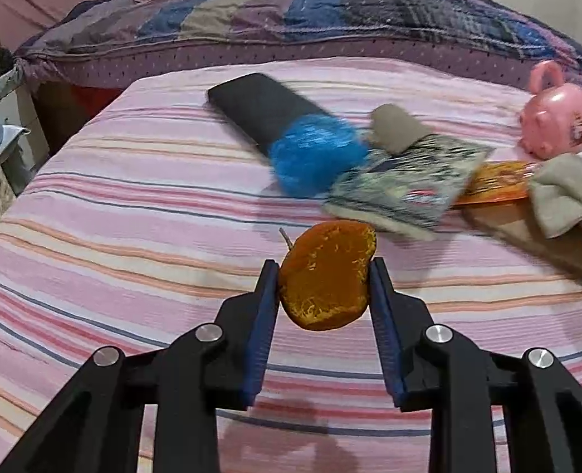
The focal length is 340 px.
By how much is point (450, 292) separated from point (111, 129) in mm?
363

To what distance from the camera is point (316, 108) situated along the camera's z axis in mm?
319

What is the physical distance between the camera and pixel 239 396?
6.8 centimetres

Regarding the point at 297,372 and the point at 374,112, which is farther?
the point at 374,112

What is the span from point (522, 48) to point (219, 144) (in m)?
0.827

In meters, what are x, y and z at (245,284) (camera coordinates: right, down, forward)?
(-0.027, 0.029, 0.202)

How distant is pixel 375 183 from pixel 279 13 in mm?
796

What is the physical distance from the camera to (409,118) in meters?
0.274

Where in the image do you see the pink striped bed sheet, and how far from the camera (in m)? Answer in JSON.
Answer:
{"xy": [128, 277], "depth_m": 0.205}

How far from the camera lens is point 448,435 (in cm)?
4.8

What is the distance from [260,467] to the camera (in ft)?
0.422

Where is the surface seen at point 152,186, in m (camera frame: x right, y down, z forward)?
(-0.115, -0.038, 0.268)

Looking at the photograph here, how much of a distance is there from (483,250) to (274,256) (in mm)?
138

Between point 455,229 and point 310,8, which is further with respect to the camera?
point 310,8

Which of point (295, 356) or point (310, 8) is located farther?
point (310, 8)

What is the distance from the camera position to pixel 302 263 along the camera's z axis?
10.8 centimetres

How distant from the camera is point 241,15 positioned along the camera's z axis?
0.796 m

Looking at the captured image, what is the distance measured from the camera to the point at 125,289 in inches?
7.81
